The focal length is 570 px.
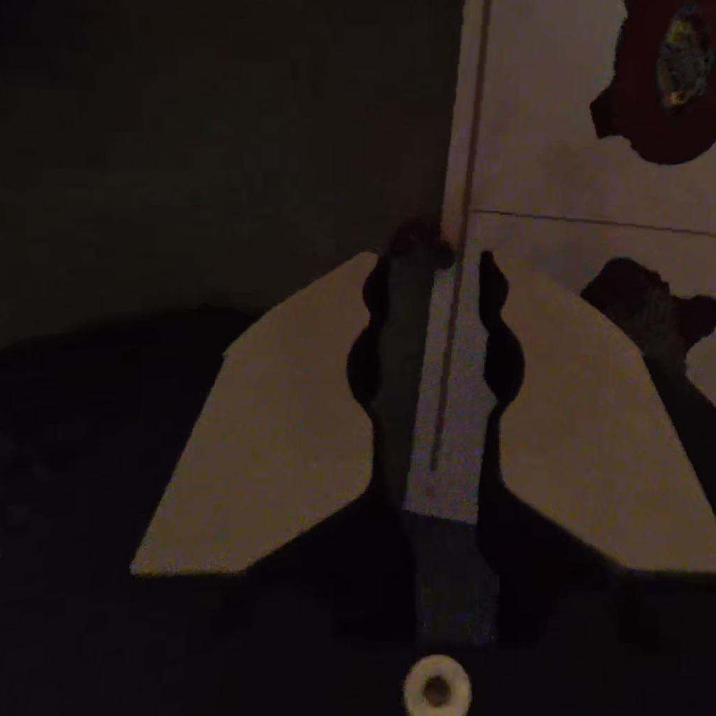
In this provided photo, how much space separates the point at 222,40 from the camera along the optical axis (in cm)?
18.3

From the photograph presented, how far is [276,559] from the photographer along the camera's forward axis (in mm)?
69

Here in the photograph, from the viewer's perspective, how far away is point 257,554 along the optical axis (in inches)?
2.73

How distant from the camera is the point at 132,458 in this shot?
83 mm

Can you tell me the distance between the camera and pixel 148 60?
0.191 m

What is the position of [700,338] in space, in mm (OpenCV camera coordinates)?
(100, -6, 151)

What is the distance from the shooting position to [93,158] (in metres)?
0.202

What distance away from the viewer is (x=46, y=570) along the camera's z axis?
7.1 cm

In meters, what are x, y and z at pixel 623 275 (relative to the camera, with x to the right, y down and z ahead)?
(0.079, -0.025, 0.155)

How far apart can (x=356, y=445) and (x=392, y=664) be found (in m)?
0.030

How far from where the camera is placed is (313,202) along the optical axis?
0.181 m

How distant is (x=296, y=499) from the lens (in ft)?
0.244

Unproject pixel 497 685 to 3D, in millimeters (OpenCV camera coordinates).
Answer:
(13, 28, 52)
